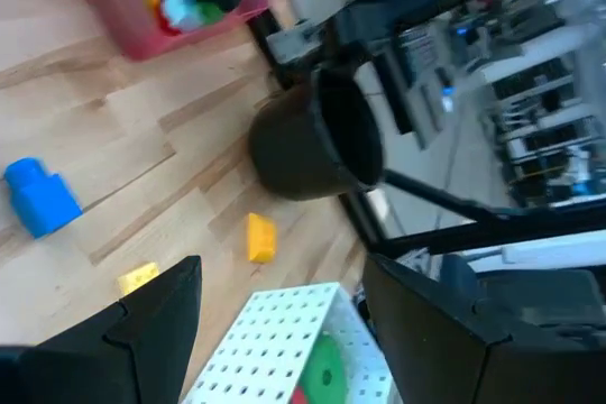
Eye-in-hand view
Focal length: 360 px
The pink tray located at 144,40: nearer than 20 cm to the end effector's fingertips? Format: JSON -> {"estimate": false}
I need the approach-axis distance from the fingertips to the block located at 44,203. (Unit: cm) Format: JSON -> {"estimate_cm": 15.8}
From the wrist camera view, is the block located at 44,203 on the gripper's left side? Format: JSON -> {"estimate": true}
